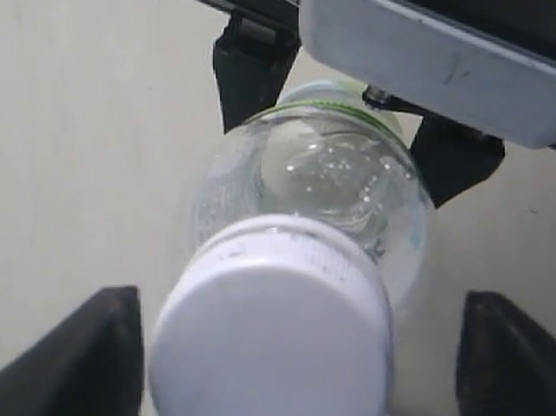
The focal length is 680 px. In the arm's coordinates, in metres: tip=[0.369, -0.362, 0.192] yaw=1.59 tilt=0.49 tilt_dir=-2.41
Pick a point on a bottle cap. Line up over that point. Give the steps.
Bottle cap: at (271, 364)
Where the gripper would land: (309, 340)
Error right in the image ≈ 0.000 m
Error up in the image ≈ 0.001 m
Image right, in the arm's axes = (cos(yaw), sin(yaw)) = (cos(1.59), sin(1.59)) = (-0.019, 1.000)
Image up, in the arm's axes = (-sin(yaw), cos(yaw)) = (-1.000, -0.019)
Move = error right * image right + error up * image up = 0.000 * (-0.019, 1.000) + 0.001 * (-1.000, -0.019) = (-0.001, 0.000) m
Target = tip + move = (0.369, -0.362) + (-0.001, 0.000) = (0.368, -0.362) m
Length of the move = sqrt((-0.001)^2 + 0.000^2) = 0.001 m
Lined up before moving (within 0.02 m)? 0.001 < 0.02, so yes
